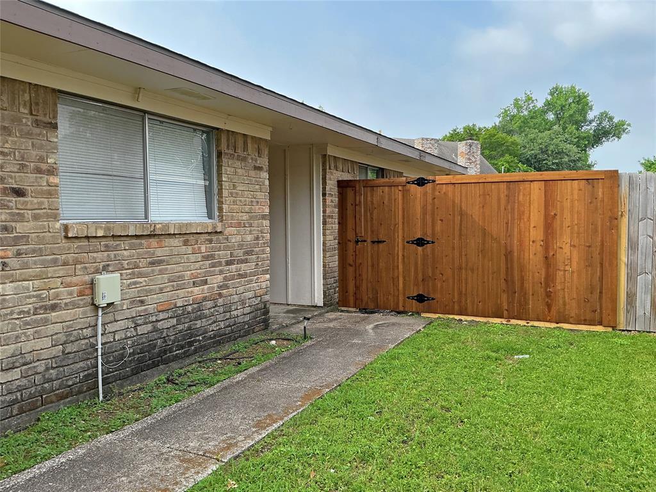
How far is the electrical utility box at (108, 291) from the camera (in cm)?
420.4
